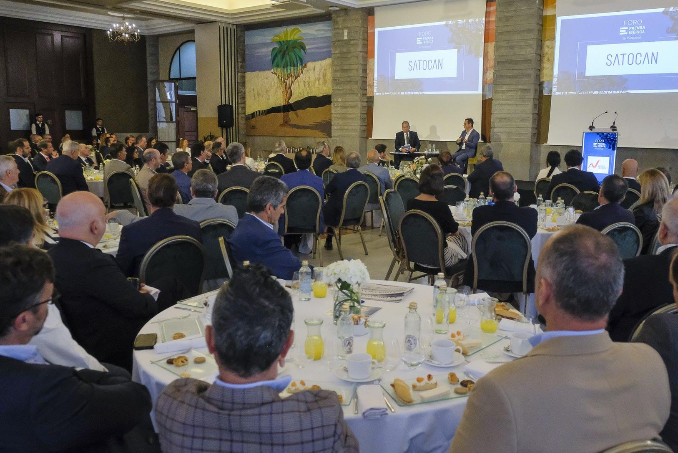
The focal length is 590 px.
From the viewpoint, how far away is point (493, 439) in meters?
1.33

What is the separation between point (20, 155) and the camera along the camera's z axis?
9.44 m

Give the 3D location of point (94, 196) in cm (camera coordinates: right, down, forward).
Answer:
(-122, -15, 299)

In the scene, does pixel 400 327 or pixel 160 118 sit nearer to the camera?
pixel 400 327

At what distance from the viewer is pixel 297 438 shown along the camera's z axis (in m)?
1.37

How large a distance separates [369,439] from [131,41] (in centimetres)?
1936

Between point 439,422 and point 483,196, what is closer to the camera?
point 439,422

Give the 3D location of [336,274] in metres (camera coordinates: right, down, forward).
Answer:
(-0.01, 0.22, 2.75)

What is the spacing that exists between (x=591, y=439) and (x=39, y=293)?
1.51m

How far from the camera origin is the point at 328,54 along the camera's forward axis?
15374 millimetres

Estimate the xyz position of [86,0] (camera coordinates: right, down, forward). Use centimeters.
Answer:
(-585, -524, 1391)

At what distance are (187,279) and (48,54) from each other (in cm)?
1638

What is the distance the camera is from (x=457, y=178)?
8371mm

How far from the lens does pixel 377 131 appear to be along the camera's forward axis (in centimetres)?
1456

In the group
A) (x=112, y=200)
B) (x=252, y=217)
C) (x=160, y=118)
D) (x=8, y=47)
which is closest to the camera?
(x=252, y=217)

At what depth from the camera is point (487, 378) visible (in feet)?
4.50

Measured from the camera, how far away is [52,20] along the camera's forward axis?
56.0ft

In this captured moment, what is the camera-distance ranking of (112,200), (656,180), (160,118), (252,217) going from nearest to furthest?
(252,217) → (656,180) → (112,200) → (160,118)

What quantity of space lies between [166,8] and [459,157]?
8.42 meters

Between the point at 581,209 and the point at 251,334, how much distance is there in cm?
609

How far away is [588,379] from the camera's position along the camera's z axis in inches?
53.5

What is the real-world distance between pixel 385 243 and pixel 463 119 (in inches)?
221

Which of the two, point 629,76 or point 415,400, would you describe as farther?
point 629,76
